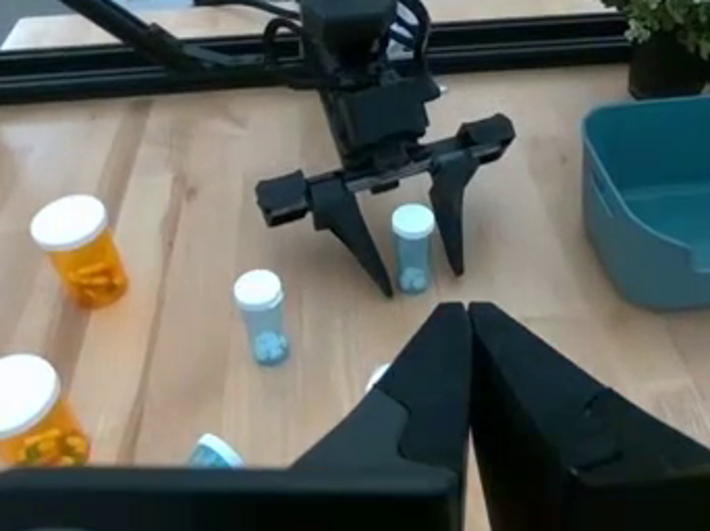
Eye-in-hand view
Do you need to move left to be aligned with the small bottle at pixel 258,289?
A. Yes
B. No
A. Yes
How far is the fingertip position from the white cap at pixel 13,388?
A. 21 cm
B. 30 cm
B. 30 cm
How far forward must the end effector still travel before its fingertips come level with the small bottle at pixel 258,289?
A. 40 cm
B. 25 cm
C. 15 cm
B. 25 cm
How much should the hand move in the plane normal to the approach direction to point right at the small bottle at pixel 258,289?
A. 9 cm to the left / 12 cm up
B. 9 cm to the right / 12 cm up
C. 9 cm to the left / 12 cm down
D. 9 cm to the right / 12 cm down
C. 9 cm to the left / 12 cm down
